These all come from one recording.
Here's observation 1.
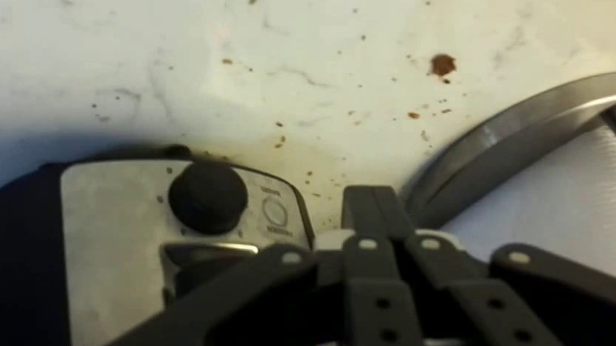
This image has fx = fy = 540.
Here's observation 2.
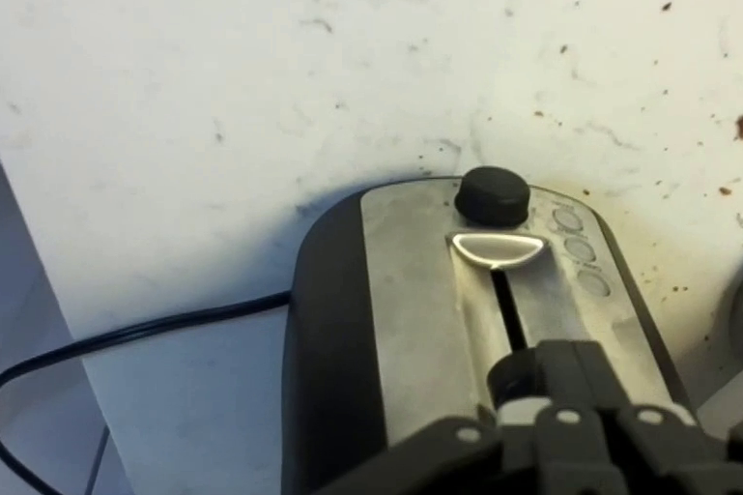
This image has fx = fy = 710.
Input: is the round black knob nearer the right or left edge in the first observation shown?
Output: left
